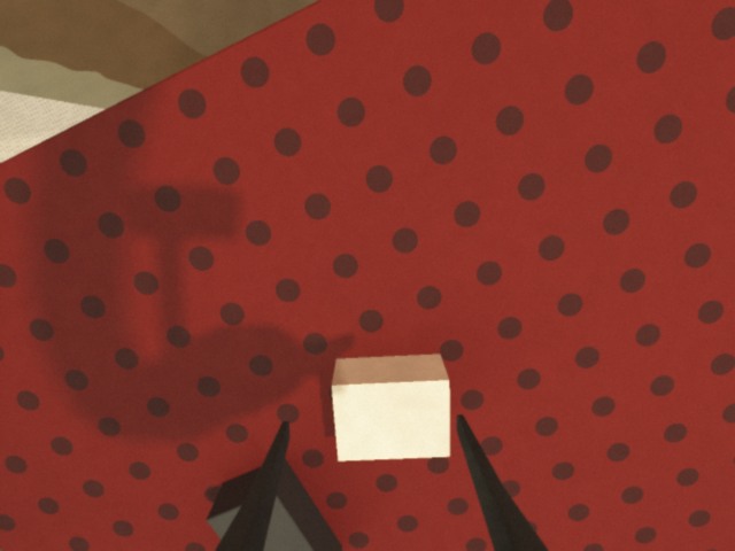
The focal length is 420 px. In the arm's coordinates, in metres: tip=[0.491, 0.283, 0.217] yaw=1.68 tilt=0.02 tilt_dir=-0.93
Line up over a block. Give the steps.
Block: pixel (391, 408)
Where the gripper would land: (372, 306)
Error right in the picture ~ 0.010 m
Error up in the picture ~ -0.057 m
Picture right, in the arm's axes = (cos(yaw), sin(yaw)) = (cos(1.68), sin(1.68)) = (-0.109, 0.994)
Picture up, in the arm's axes = (-sin(yaw), cos(yaw)) = (-0.994, -0.109)
Move = error right * picture right + error up * picture up = 0.010 * (-0.109, 0.994) + (-0.057) * (-0.994, -0.109) = (0.056, 0.016) m
Target = tip + move = (0.491, 0.283) + (0.056, 0.016) = (0.547, 0.299) m
Distance to move = sqrt(0.056**2 + 0.016**2) = 0.058 m
Already lined up (within 0.02 m)? 0.058 >= 0.02, so no
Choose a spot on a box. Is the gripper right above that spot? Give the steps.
Box: pixel (287, 518)
Where the gripper would land: (372, 306)
Error right in the picture ~ -0.065 m
Error up in the picture ~ -0.145 m
Picture right, in the arm's axes = (cos(yaw), sin(yaw)) = (cos(1.68), sin(1.68)) = (-0.109, 0.994)
Picture up, in the arm's axes = (-sin(yaw), cos(yaw)) = (-0.994, -0.109)
Move = error right * picture right + error up * picture up = -0.065 * (-0.109, 0.994) + (-0.145) * (-0.994, -0.109) = (0.151, -0.049) m
Target = tip + move = (0.491, 0.283) + (0.151, -0.049) = (0.642, 0.234) m
Distance to move = sqrt(0.151**2 + (-0.049)**2) = 0.159 m
Lined up (within 0.02 m)? 0.159 >= 0.02, so no
